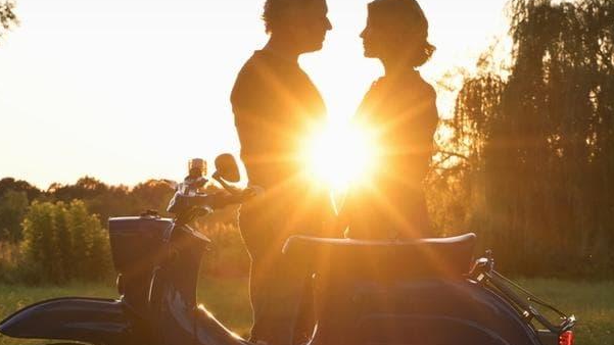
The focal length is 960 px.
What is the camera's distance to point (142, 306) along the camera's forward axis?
4.25 meters

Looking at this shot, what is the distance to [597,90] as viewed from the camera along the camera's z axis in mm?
21627

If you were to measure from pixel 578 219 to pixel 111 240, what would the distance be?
18579 mm

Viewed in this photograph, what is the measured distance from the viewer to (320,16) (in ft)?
16.2

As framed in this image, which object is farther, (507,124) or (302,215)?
(507,124)

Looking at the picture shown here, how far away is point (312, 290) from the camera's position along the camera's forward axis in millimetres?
4670

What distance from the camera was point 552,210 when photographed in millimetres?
21696

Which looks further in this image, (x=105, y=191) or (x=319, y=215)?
(x=105, y=191)

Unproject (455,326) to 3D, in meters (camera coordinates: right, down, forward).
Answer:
(0.67, 0.69, 4.29)

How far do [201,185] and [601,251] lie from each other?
725 inches

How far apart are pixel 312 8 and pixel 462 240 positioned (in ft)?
4.70

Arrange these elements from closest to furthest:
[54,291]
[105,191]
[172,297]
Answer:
[172,297] → [54,291] → [105,191]

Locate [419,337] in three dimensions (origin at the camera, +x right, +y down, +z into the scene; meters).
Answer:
(0.51, 0.74, 4.29)

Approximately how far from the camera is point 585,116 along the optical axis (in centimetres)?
2158

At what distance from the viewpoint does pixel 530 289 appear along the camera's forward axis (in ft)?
59.0

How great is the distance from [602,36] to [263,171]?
61.8 ft

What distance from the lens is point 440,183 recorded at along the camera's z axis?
22.8 meters

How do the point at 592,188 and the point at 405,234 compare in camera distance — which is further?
the point at 592,188

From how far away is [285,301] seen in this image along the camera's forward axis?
15.6 feet

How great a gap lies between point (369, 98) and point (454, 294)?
1165mm

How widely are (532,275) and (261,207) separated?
18042 mm

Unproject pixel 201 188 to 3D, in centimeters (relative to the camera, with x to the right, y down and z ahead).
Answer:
(-48, 7, 439)

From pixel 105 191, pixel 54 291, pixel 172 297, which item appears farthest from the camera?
pixel 105 191
